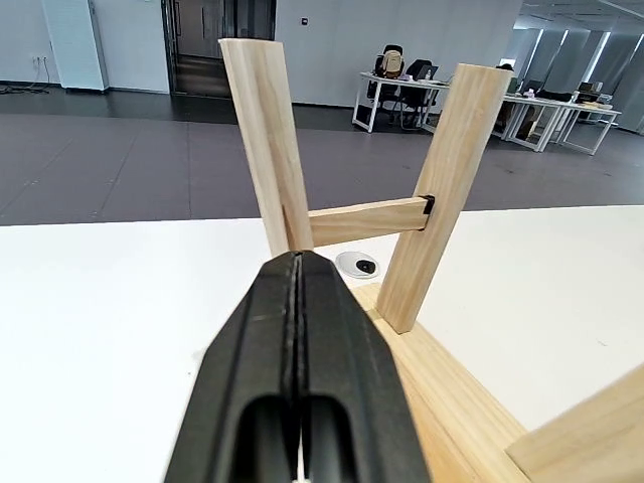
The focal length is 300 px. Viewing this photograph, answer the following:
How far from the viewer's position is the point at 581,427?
0.176 meters

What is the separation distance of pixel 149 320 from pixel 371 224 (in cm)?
23.3

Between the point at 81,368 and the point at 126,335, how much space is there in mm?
41

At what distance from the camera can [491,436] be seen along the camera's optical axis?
224mm

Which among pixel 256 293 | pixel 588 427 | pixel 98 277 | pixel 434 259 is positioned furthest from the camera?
pixel 98 277

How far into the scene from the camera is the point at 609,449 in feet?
0.535

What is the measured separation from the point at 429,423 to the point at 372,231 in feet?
0.494

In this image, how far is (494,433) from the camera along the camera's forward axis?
8.90 inches

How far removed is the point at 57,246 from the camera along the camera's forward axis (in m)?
0.365

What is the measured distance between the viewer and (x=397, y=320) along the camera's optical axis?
11.18 inches

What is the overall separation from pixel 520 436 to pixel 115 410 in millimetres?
295

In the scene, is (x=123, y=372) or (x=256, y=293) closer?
(x=256, y=293)

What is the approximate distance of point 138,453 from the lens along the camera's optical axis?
0.662 ft

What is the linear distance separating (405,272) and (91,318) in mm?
292

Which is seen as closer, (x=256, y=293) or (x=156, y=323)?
(x=256, y=293)

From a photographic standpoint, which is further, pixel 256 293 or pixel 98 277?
pixel 98 277

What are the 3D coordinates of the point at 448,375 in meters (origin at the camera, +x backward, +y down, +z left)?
(-0.265, 0.107, -0.114)

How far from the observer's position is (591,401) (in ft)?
0.570

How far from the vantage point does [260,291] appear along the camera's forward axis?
0.074 metres

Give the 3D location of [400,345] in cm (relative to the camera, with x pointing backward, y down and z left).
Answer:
(-28.5, 8.7, -7.9)

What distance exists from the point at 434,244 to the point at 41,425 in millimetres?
307

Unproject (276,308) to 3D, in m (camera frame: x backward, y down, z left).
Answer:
(-0.068, 0.012, 0.009)

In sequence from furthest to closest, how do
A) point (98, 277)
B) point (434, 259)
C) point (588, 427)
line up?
point (98, 277) > point (434, 259) > point (588, 427)
